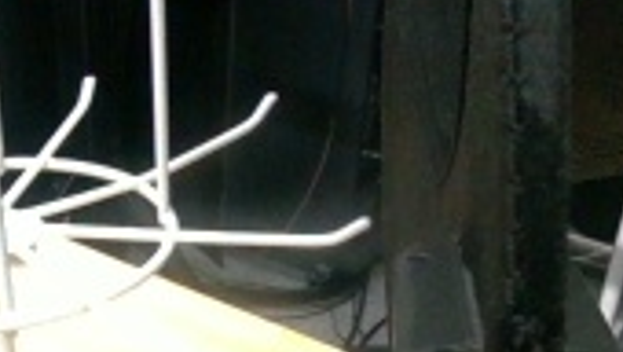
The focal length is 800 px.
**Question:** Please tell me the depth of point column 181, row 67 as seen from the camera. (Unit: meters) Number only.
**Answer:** 1.601

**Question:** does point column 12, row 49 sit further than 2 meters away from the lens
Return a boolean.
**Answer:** False

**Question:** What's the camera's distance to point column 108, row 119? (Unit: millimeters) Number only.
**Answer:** 1533

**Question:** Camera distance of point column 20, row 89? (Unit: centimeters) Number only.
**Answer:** 137.0

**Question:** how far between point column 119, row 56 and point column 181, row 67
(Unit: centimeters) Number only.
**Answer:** 13.2

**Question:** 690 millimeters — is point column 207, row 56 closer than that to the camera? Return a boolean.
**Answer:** False

